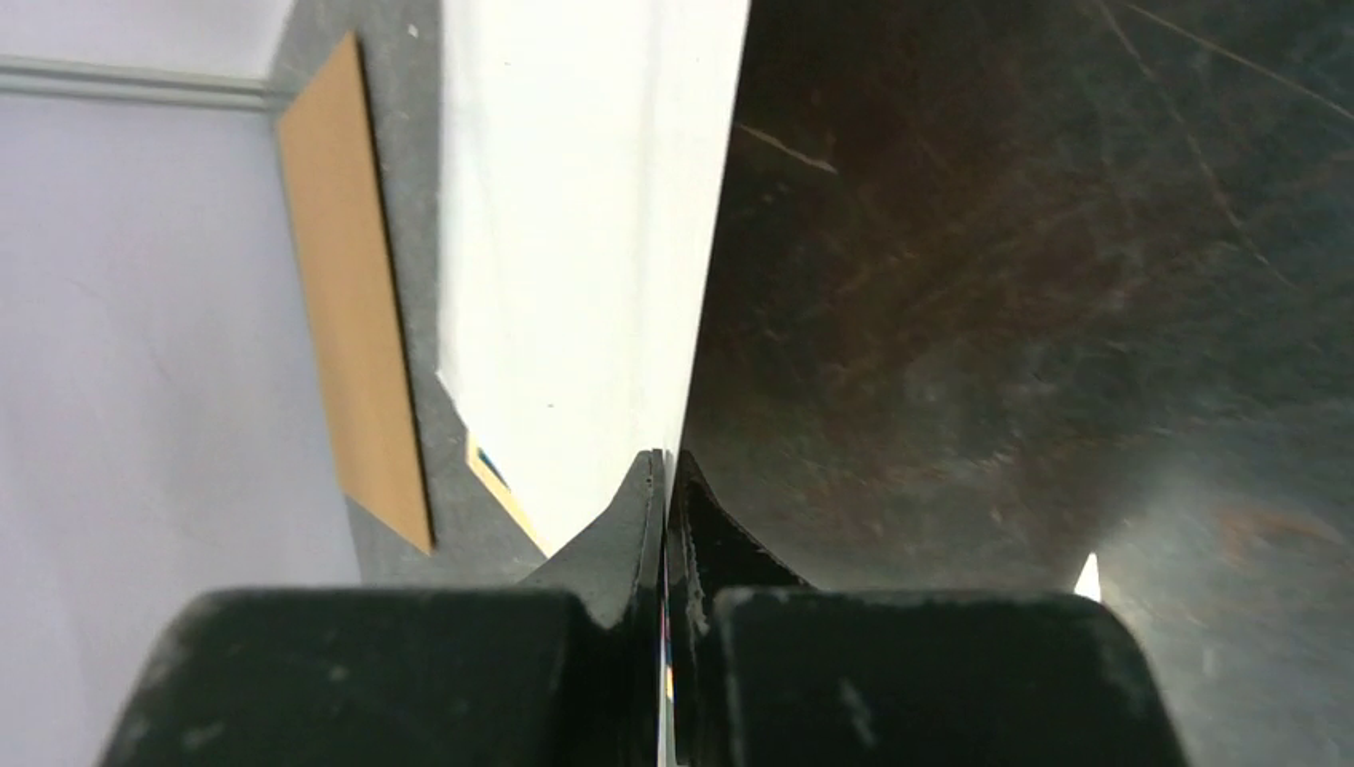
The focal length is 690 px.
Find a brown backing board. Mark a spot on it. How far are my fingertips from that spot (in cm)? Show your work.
Where the fingertips would meet: at (666, 464), depth: about 15.0 cm
Brown backing board: at (321, 127), depth: about 60.1 cm
Ahead = object depth - fingertip depth = 60.1 - 15.0 = 45.1 cm
Right of the fingertips: about -30.7 cm
Down from the fingertips: about -24.4 cm
Distance = sqrt(ahead^2 + right^2 + down^2) = sqrt(45.1^2 + (-30.7)^2 + (-24.4)^2) = 59.8 cm
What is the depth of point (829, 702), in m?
0.030
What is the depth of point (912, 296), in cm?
19.3
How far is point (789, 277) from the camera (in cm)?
22.6
